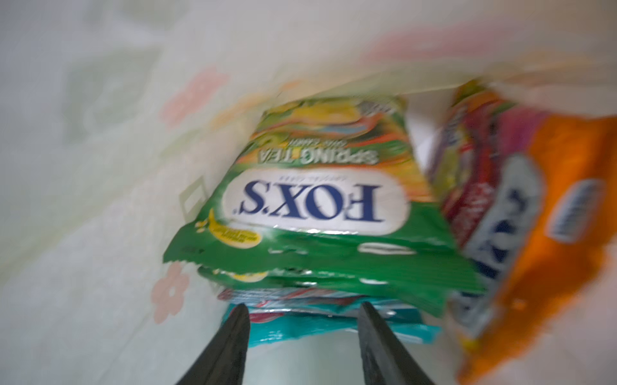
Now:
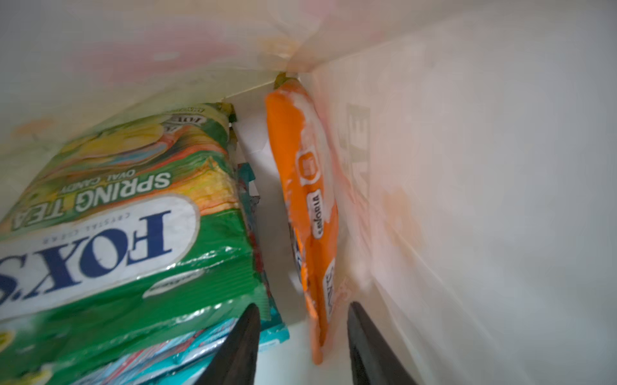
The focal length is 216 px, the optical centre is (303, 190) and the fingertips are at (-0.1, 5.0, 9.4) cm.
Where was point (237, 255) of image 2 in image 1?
[445, 250]
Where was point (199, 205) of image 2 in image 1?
[406, 190]
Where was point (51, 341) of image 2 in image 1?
[294, 254]
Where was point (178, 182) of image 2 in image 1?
[384, 163]
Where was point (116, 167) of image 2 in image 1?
[328, 135]
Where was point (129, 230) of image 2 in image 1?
[345, 191]
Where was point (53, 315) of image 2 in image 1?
[285, 235]
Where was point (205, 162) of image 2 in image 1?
[404, 151]
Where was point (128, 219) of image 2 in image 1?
[344, 182]
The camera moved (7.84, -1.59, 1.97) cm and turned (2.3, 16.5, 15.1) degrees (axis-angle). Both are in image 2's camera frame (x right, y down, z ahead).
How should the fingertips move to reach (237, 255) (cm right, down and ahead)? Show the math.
Match in image 1: (445, 250)
Lens distortion: small
Corrected for the turn = (445, 250) rotated by (-2.3, -16.5, -15.1) degrees = (379, 224)
Parallax in x = 379 - 237 = 142 px
Pixels from centre = 379 - 303 = 76 px
Depth = (focal length * move right - pixels from centre * move ahead) / parallax = (216 * 7.84 - 76 * 1.97) / 142 = (1693.44 - 149.72) / 142 = 1543.72 / 142 = 10.9 cm
Right of the camera: about -3.3 cm
Down from the camera: about 3.0 cm
From the fingertips = (right, down, depth) - fingertips = (-3.3, 3.0, 10.9) - (-0.1, 5.0, 9.4) = (-3.2, -2.0, 1.5) cm
Between the fingers? no
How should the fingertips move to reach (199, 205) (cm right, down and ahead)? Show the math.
Match in image 1: (406, 190)
Lens distortion: small
Corrected for the turn = (406, 190) rotated by (-2.3, -16.5, -15.1) degrees = (336, 181)
Parallax in x = 336 - 199 = 137 px
Pixels from centre = 336 - 303 = 33 px
Depth = (focal length * move right - pixels from centre * move ahead) / parallax = (216 * 7.84 - 33 * 1.97) / 137 = (1693.44 - 65.01) / 137 = 1628.43 / 137 = 11.9 cm
Right of the camera = (x - centre x) * depth / focal length = (199 - 303) * 11.9 / 216 = -5.7 cm
Down from the camera = (y - centre y) * depth / focal length = (205 - 190) * 11.9 / 216 = 0.8 cm
From the fingertips = (right, down, depth) - fingertips = (-5.7, 0.8, 11.9) - (-0.1, 5.0, 9.4) = (-5.6, -4.2, 2.5) cm
Between the fingers? no
